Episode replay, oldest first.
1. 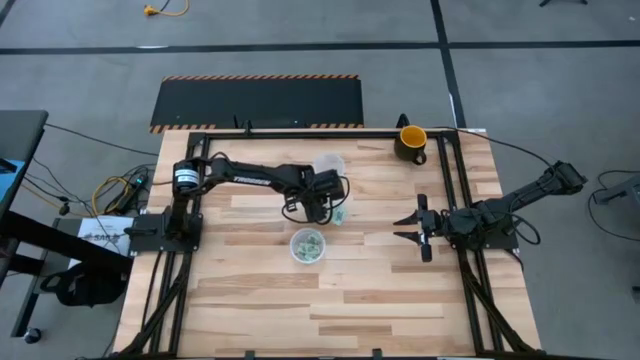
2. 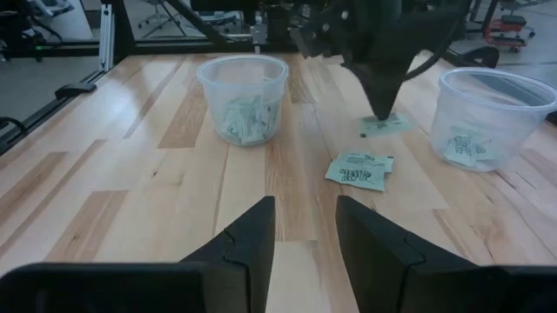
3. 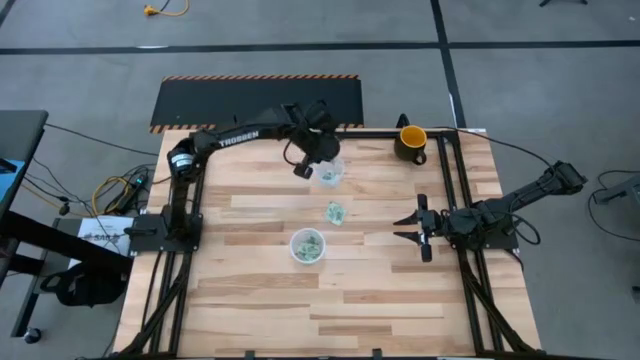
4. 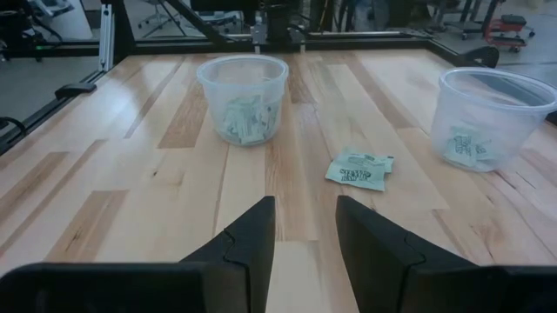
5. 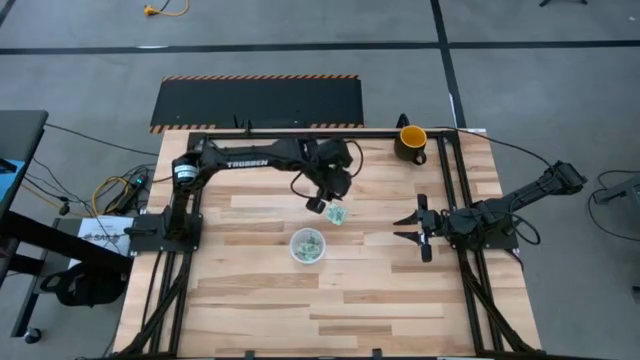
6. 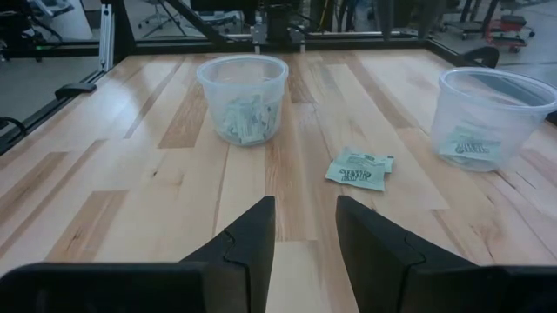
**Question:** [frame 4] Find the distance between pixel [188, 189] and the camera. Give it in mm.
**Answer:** 291 millimetres

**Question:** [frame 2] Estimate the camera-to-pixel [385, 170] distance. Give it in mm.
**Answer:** 309 millimetres

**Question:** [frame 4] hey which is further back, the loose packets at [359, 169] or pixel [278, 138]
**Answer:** pixel [278, 138]

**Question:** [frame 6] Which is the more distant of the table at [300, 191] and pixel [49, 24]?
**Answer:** pixel [49, 24]

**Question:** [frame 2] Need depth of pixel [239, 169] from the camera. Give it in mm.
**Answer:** 316 millimetres

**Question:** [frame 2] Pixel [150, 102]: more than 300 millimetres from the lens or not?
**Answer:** yes

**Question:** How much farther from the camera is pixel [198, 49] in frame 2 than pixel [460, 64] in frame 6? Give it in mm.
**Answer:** 106 millimetres

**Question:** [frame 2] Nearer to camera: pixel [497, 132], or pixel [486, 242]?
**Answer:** pixel [486, 242]

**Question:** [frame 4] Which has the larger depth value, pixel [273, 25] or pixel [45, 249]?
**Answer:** pixel [273, 25]

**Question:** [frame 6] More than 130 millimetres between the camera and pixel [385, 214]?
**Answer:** yes

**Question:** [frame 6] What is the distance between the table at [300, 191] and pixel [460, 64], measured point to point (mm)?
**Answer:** 510 millimetres

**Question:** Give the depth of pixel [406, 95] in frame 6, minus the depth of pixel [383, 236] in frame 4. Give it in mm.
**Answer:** 405 millimetres

